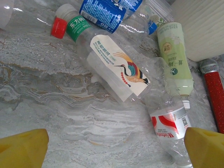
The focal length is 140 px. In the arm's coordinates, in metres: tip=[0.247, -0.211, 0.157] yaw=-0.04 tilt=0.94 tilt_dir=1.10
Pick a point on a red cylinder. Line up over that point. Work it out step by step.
Red cylinder: pixel (215, 91)
Going straight down, the gripper lands at: (69, 136)
Gap right in the image ≈ 0.398 m
Gap up in the image ≈ 0.129 m
Image right, in the arm's axes = (cos(yaw), sin(yaw)) = (cos(-0.04), sin(-0.04)) = (0.999, -0.040)
Image up, in the arm's axes = (-sin(yaw), cos(yaw)) = (0.040, 0.999)
Move = gap right × image right + gap up × image up = 0.398 × (0.999, -0.040) + 0.129 × (0.040, 0.999) = (0.403, 0.113) m
Target = tip + move = (0.247, -0.211) + (0.403, 0.113) = (0.650, -0.098) m
Length of the move = √(0.403² + 0.113²) = 0.419 m
Lined up before the move (within 0.02 m)? 0.419 ≥ 0.02, so no
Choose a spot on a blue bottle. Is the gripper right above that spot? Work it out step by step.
Blue bottle: pixel (105, 12)
Going straight down, the gripper lands at: (69, 136)
Gap right in the image ≈ 0.026 m
Gap up in the image ≈ 0.215 m
Image right, in the arm's axes = (cos(yaw), sin(yaw)) = (cos(-0.04), sin(-0.04)) = (0.999, -0.040)
Image up, in the arm's axes = (-sin(yaw), cos(yaw)) = (0.040, 0.999)
Move = gap right × image right + gap up × image up = 0.026 × (0.999, -0.040) + 0.215 × (0.040, 0.999) = (0.035, 0.214) m
Target = tip + move = (0.247, -0.211) + (0.035, 0.214) = (0.282, 0.003) m
Length of the move = √(0.035² + 0.214²) = 0.217 m
Lined up (within 0.02 m)? 0.217 ≥ 0.02, so no
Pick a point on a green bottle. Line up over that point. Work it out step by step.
Green bottle: pixel (175, 59)
Going straight down, the gripper lands at: (69, 136)
Gap right in the image ≈ 0.207 m
Gap up in the image ≈ 0.168 m
Image right, in the arm's axes = (cos(yaw), sin(yaw)) = (cos(-0.04), sin(-0.04)) = (0.999, -0.040)
Image up, in the arm's axes = (-sin(yaw), cos(yaw)) = (0.040, 0.999)
Move = gap right × image right + gap up × image up = 0.207 × (0.999, -0.040) + 0.168 × (0.040, 0.999) = (0.214, 0.160) m
Target = tip + move = (0.247, -0.211) + (0.214, 0.160) = (0.461, -0.051) m
Length of the move = √(0.214² + 0.160²) = 0.267 m
Lined up before the move (within 0.02 m)? 0.267 ≥ 0.02, so no
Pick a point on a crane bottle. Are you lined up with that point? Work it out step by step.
Crane bottle: pixel (119, 67)
Going straight down, the gripper lands at: (69, 136)
Gap right in the image ≈ 0.051 m
Gap up in the image ≈ 0.104 m
Image right, in the arm's axes = (cos(yaw), sin(yaw)) = (cos(-0.04), sin(-0.04)) = (0.999, -0.040)
Image up, in the arm's axes = (-sin(yaw), cos(yaw)) = (0.040, 0.999)
Move = gap right × image right + gap up × image up = 0.051 × (0.999, -0.040) + 0.104 × (0.040, 0.999) = (0.055, 0.102) m
Target = tip + move = (0.247, -0.211) + (0.055, 0.102) = (0.302, -0.109) m
Length of the move = √(0.055² + 0.102²) = 0.116 m
Lined up (within 0.02 m)? 0.116 ≥ 0.02, so no
